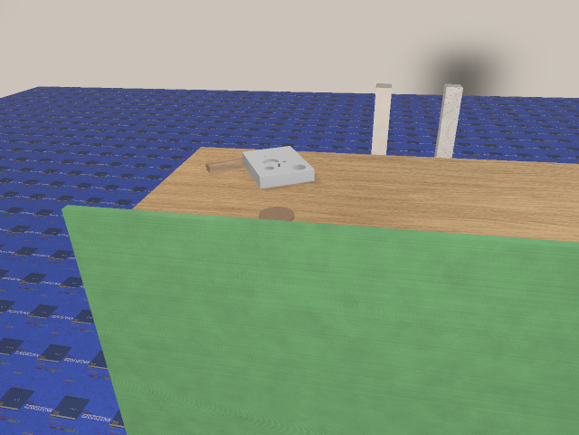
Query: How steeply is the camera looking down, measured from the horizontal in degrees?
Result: 28
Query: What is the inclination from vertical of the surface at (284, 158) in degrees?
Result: 90
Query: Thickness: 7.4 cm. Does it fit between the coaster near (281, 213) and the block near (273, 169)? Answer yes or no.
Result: Yes
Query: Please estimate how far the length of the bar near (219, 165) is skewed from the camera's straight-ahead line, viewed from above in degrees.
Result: 62
